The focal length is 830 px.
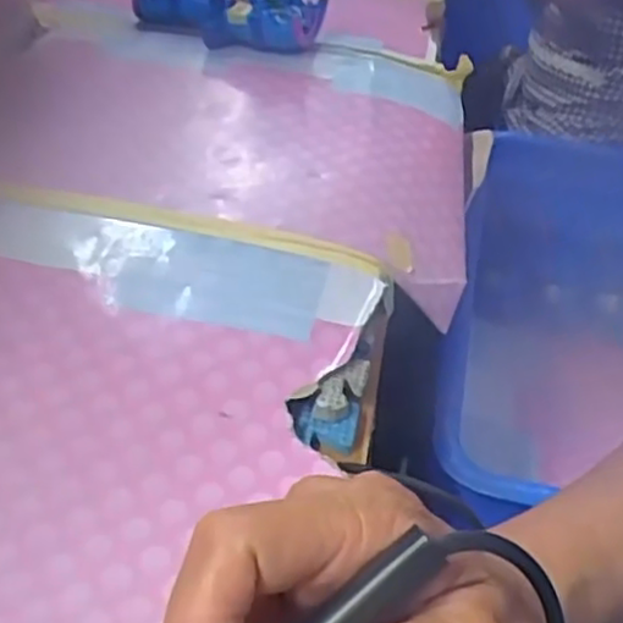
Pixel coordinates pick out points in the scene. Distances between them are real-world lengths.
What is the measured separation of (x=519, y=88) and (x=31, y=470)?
890mm

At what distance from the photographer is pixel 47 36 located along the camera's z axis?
0.672 m

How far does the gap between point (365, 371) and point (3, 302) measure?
0.613ft

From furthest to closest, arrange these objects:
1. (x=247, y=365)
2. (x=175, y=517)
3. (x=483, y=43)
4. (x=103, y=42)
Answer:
(x=483, y=43), (x=103, y=42), (x=247, y=365), (x=175, y=517)

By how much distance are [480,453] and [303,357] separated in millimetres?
363

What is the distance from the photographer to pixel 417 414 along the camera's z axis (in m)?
0.513

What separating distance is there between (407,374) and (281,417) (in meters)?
0.141

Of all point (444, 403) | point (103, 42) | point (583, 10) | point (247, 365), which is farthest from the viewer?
point (583, 10)

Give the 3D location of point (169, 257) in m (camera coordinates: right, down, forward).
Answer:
(-0.078, -0.030, 0.456)

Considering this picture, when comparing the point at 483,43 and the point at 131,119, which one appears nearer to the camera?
the point at 131,119

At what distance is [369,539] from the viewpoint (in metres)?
0.209

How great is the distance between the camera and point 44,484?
359mm

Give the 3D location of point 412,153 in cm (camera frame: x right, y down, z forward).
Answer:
(7.1, -11.1, 57.5)

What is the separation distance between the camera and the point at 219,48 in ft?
2.181

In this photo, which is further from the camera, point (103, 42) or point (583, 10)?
point (583, 10)

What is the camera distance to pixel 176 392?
393 millimetres

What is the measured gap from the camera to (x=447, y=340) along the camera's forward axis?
51.5cm

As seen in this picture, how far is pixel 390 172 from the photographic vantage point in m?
0.549

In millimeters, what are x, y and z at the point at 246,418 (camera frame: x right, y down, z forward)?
(-30, 49, 387)

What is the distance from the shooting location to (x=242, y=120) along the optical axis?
595mm

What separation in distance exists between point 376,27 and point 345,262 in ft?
1.399

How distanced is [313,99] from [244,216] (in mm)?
166

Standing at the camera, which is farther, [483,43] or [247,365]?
[483,43]
